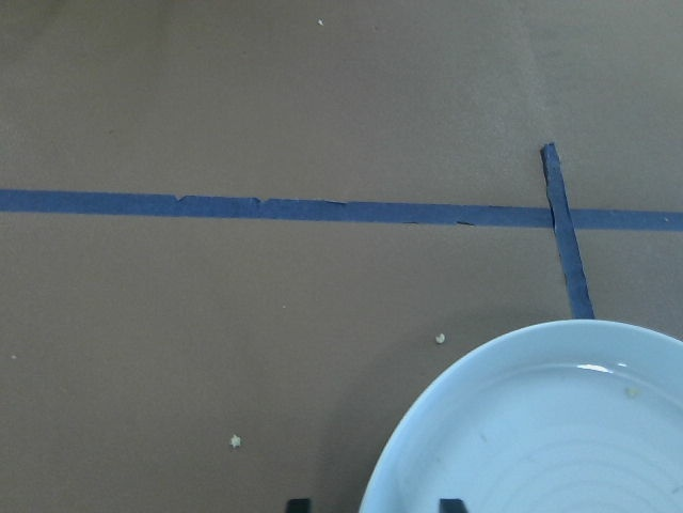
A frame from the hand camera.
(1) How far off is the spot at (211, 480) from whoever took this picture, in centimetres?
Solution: 16.8 centimetres
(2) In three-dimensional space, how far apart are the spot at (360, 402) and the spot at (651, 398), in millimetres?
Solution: 112 millimetres
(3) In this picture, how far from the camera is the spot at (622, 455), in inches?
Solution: 7.2 inches
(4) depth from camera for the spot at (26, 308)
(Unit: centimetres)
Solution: 18.0 centimetres
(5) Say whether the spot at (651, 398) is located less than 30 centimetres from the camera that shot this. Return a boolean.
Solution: True
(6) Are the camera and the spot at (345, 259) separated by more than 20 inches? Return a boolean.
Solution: False
